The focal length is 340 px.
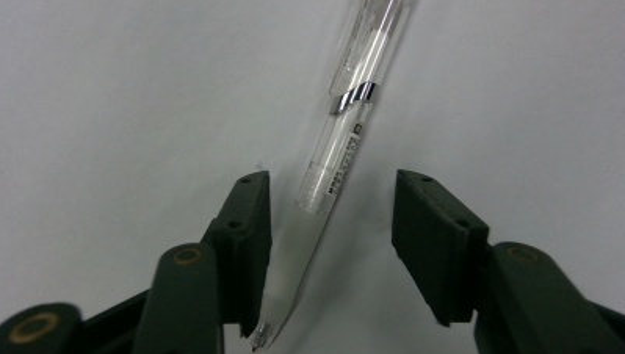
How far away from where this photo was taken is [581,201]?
111mm

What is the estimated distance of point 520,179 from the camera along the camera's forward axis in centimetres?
11.2

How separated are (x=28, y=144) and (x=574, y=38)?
0.188m

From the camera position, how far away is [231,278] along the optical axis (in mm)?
68

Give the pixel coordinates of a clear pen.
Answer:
[342,133]

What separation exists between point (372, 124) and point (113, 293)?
109 mm

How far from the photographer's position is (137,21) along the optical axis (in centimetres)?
11.4

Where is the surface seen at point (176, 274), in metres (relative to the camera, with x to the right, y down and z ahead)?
(-0.024, 0.017, 0.059)

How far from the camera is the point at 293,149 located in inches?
4.49

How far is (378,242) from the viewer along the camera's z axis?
0.115m

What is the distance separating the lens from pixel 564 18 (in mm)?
108

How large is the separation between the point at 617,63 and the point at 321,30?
0.094 metres

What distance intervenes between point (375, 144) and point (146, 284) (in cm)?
9.4

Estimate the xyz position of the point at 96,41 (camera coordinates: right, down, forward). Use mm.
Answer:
(-75, -47, 115)

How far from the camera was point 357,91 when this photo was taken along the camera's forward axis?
112mm
